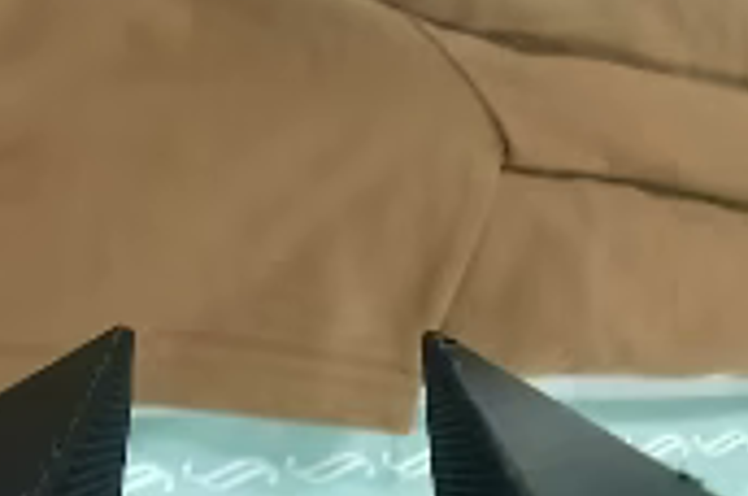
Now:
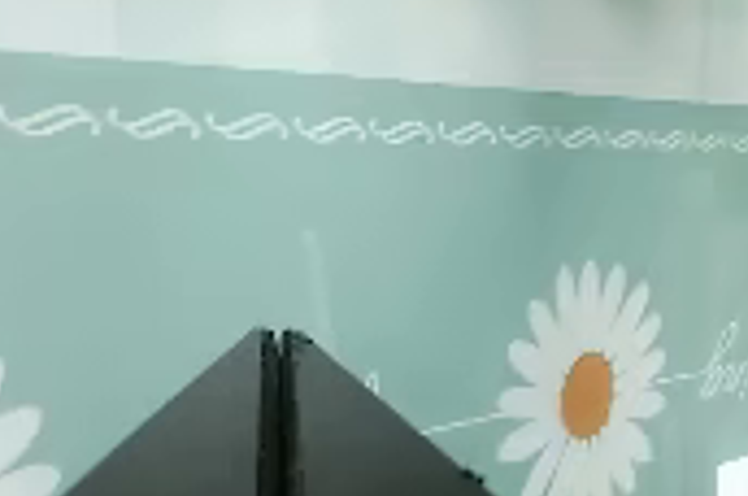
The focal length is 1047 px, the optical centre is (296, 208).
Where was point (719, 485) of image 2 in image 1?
out of view
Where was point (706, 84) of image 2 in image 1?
out of view
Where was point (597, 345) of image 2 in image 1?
out of view
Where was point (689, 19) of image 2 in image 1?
out of view
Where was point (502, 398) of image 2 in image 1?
out of view
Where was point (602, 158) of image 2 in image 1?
out of view
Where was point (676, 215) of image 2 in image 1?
out of view
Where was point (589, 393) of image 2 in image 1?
out of view
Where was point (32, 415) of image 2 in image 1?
out of view
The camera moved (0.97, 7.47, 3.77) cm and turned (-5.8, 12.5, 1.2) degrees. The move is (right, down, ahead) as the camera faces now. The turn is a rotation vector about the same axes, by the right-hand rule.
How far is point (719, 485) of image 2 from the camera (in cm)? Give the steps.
In image 1: out of view, so can't triangulate
Depth ≈ 53.6 cm
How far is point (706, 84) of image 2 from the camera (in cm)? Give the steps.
In image 1: out of view, so can't triangulate
Depth ≈ 51.1 cm
